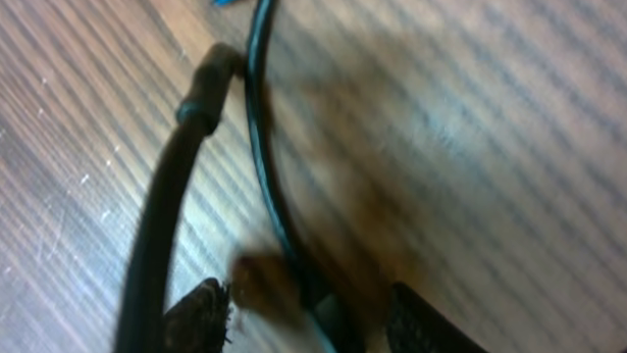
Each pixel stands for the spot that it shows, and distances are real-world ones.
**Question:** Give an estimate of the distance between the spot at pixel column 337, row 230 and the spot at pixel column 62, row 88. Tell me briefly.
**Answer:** approx 3.8 inches

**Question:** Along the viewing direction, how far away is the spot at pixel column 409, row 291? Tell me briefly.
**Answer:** Roughly 3.3 inches from the viewpoint.

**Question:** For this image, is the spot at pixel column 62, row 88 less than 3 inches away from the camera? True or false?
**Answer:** False

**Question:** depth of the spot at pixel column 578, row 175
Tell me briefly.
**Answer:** Approximately 3.5 inches.

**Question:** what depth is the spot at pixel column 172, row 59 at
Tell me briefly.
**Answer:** About 3.8 inches.

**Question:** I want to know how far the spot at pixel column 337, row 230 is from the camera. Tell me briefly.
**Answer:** Depth: 3.9 inches.

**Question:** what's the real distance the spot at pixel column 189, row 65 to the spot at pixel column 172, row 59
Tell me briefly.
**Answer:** That's roughly 0.2 inches.

